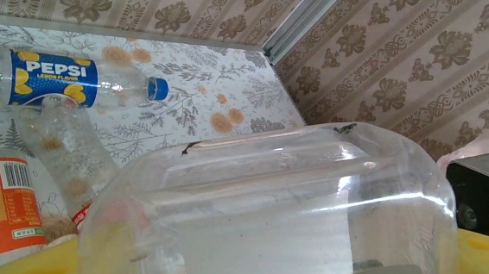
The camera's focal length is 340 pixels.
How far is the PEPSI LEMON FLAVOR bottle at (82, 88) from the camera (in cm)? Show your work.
Real size ≈ 5.1 cm
Edges: (82, 105), (84, 59)
Size in the image = sqrt((84 - 82)^2 + (105 - 59)^2) = 46 px
Distance = focal length * real size / size in the image = 340 * 5.1 / 46 = 37.7 cm
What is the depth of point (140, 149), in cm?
42.4
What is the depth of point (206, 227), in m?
0.07
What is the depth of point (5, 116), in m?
0.35
